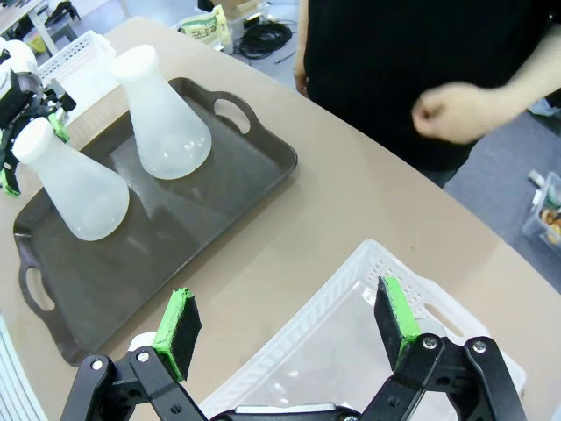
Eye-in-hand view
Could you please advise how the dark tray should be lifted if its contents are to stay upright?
By both handles, keeping it level.
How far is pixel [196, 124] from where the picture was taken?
I'd estimate 392 mm.
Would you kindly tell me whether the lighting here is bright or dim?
The lighting is bright, with some pale areas looking washed out.
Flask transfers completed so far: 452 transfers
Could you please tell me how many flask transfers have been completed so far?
So far, 452 transfers have been completed.
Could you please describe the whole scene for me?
A beige table holds a dark tray with two whitish conical flasks, and a white plastic basket sits nearer the camera. Black gripper fingers with green pads reach in from the bottom edge, and another gripper is partly visible at the left. A person in a black top stands on the far side of the table, with cables and other items on the floor behind.
